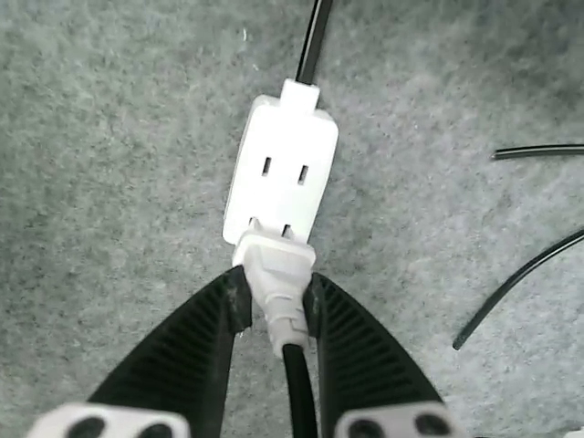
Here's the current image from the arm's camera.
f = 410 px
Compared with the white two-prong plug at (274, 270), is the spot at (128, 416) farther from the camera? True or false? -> false
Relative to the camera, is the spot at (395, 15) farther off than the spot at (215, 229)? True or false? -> false
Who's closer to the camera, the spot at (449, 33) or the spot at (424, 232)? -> the spot at (449, 33)
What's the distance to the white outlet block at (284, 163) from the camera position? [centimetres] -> 12.6 centimeters
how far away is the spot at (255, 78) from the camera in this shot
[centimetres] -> 13.5 centimeters
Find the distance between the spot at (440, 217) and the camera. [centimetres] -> 16.6 centimeters
